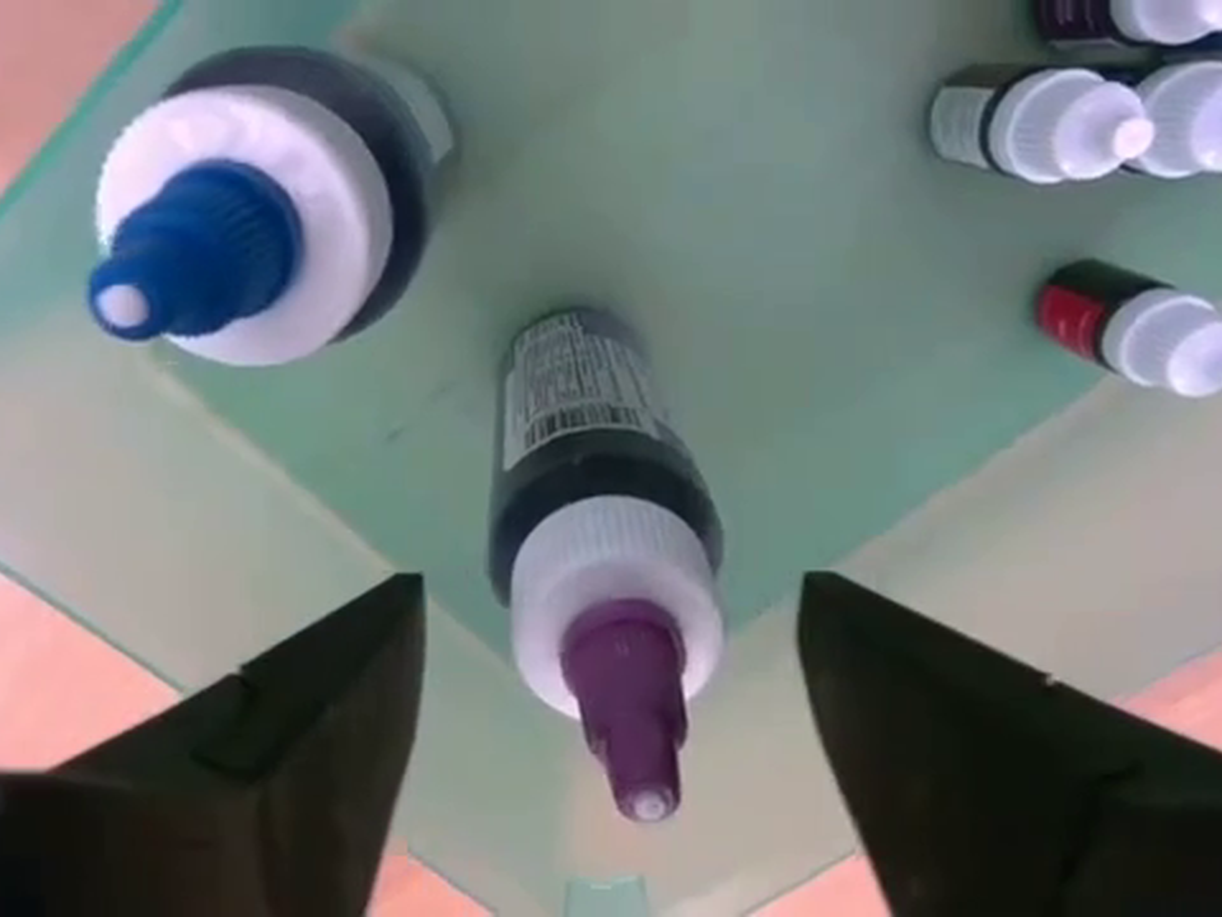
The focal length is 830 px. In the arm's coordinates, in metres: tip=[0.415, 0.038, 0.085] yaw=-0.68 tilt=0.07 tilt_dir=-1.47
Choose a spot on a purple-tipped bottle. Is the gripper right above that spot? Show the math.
Purple-tipped bottle: at (599, 574)
Spot straight below the gripper: (612, 611)
Offset right in the picture ~ -0.003 m
Offset up in the picture ~ 0.010 m
Picture right, in the arm's axes = (cos(yaw), sin(yaw)) = (cos(-0.68), sin(-0.68)) = (0.778, -0.629)
Picture up, in the arm's axes = (-sin(yaw), cos(yaw)) = (0.629, 0.778)
Move = offset right * picture right + offset up * picture up = -0.003 * (0.778, -0.629) + 0.010 * (0.629, 0.778) = (0.004, 0.010) m
Target = tip + move = (0.415, 0.038) + (0.004, 0.010) = (0.419, 0.048) m
Distance to move = sqrt(0.004**2 + 0.010**2) = 0.011 m
Lined up (within 0.02 m)? 0.011 < 0.02, so yes
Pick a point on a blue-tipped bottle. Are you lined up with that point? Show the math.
Blue-tipped bottle: at (238, 205)
Spot straight below the gripper: (612, 611)
Offset right in the picture ~ -0.037 m
Offset up in the picture ~ 0.054 m
Picture right, in the arm's axes = (cos(yaw), sin(yaw)) = (cos(-0.68), sin(-0.68)) = (0.778, -0.629)
Picture up, in the arm's axes = (-sin(yaw), cos(yaw)) = (0.629, 0.778)
Move = offset right * picture right + offset up * picture up = -0.037 * (0.778, -0.629) + 0.054 * (0.629, 0.778) = (0.005, 0.065) m
Target = tip + move = (0.415, 0.038) + (0.005, 0.065) = (0.420, 0.103) m
Distance to move = sqrt(0.005**2 + 0.065**2) = 0.065 m
Lined up (within 0.02 m)? 0.065 >= 0.02, so no
